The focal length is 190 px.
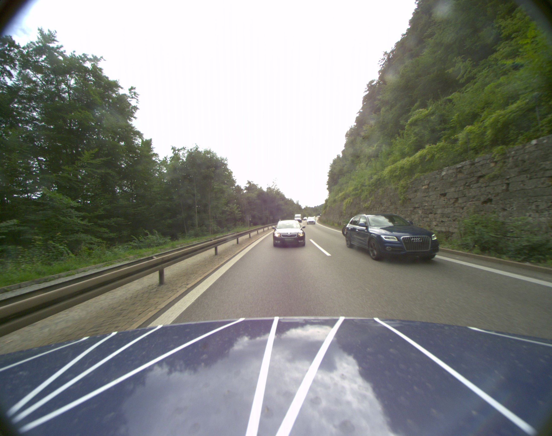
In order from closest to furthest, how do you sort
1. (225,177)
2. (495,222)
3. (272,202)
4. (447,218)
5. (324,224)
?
(495,222), (447,218), (225,177), (324,224), (272,202)

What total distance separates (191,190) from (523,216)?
1154 inches

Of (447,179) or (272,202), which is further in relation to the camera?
(272,202)

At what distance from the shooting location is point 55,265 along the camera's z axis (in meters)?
10.1

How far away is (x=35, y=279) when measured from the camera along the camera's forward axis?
25.5 ft

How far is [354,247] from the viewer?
8.56m

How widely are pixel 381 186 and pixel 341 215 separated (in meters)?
11.9

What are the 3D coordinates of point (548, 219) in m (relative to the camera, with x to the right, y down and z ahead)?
(7.75, -0.02, 5.54)

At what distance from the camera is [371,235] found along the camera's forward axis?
779 centimetres

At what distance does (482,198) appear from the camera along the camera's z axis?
297 inches

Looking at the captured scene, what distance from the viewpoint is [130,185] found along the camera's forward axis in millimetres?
32096

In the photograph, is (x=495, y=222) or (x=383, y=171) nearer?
(x=495, y=222)

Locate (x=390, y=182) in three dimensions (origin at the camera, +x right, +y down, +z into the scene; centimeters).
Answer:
(942, -312, 1605)

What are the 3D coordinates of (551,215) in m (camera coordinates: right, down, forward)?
(7.79, -0.13, 5.49)

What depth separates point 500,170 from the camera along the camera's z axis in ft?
23.2

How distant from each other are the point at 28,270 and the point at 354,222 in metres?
14.8

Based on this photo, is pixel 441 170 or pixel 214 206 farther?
pixel 214 206

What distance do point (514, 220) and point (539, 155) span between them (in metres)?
2.11

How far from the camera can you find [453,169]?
9264mm

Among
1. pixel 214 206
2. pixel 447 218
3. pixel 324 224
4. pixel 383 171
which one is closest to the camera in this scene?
pixel 447 218

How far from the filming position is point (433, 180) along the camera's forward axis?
34.3ft

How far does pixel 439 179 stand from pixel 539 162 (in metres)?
4.00

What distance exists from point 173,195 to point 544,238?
103ft
